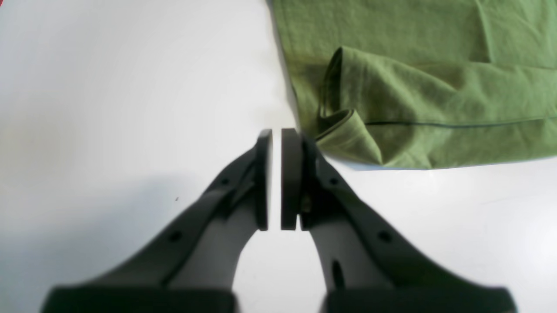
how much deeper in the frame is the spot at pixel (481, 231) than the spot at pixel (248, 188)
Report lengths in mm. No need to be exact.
roughly 123 millimetres
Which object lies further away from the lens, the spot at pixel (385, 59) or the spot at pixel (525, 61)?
the spot at pixel (525, 61)
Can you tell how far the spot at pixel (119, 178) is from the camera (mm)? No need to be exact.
roughly 209 millimetres
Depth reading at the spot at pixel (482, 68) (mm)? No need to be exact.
roughly 210 millimetres
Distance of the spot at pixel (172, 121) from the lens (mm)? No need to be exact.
roughly 220 millimetres
